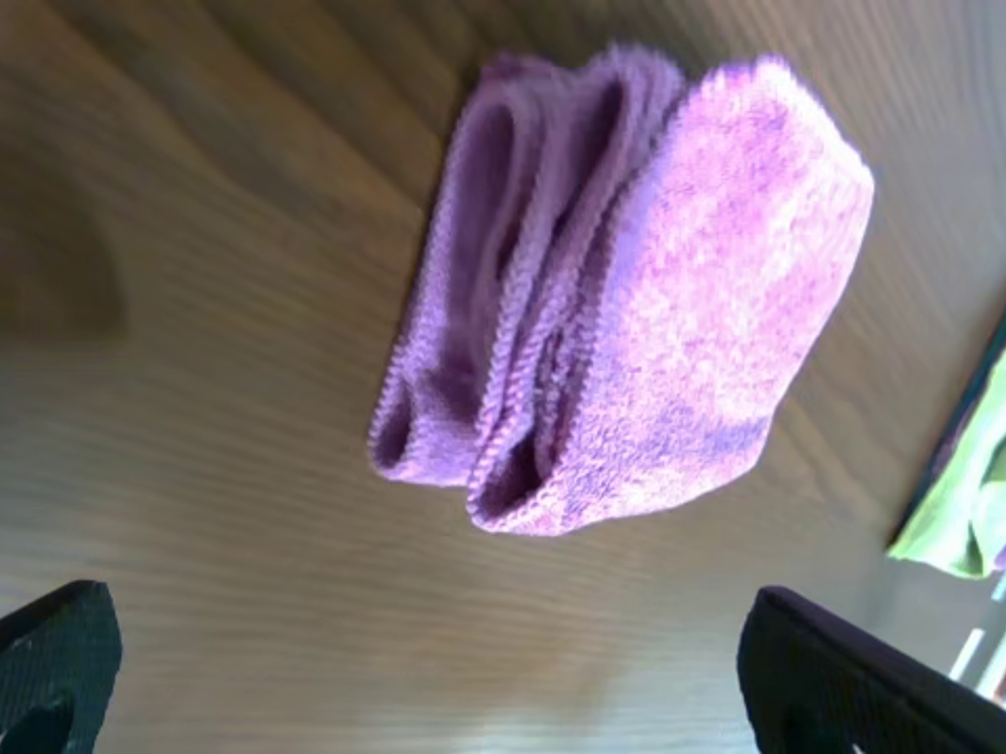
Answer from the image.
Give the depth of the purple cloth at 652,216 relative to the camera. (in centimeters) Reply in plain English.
Relative to the camera, the purple cloth at 652,216 sits at a depth of 14.2 cm.
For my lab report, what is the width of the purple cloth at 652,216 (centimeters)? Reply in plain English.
The physical width of the purple cloth at 652,216 comes out to 9.2 cm.
